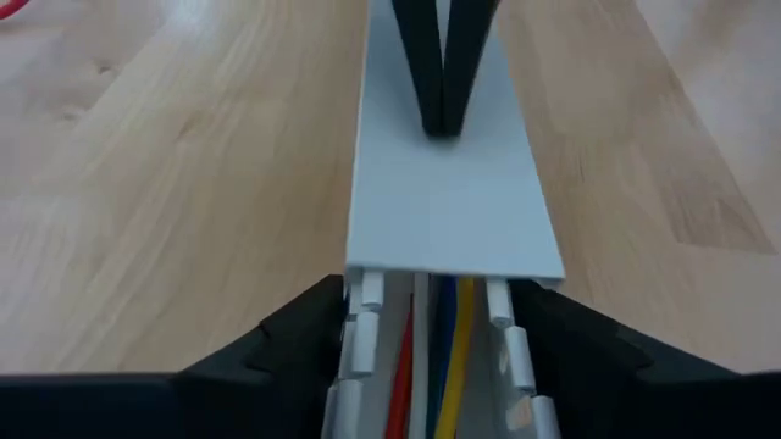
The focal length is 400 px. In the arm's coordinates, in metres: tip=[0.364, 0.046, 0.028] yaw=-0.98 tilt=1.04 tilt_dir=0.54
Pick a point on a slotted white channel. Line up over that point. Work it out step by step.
Slotted white channel: at (363, 344)
Where the gripper would land: (429, 291)
Error right in the picture ≈ -0.018 m
Error up in the picture ≈ -0.023 m
Picture right, in the arm's axes = (cos(yaw), sin(yaw)) = (cos(-0.98), sin(-0.98)) = (0.557, -0.830)
Picture up, in the arm's axes = (-sin(yaw), cos(yaw)) = (0.830, 0.557)
Move = error right × picture right + error up × picture up = -0.018 × (0.557, -0.830) + (-0.023) × (0.830, 0.557) = (-0.029, 0.002) m
Goal = tip + move = (0.364, 0.046) + (-0.029, 0.002) = (0.335, 0.048) m
Length of the move = √((-0.029)² + 0.002²) = 0.029 m
Already lined up (within 0.02 m)? 0.029 ≥ 0.02, so no
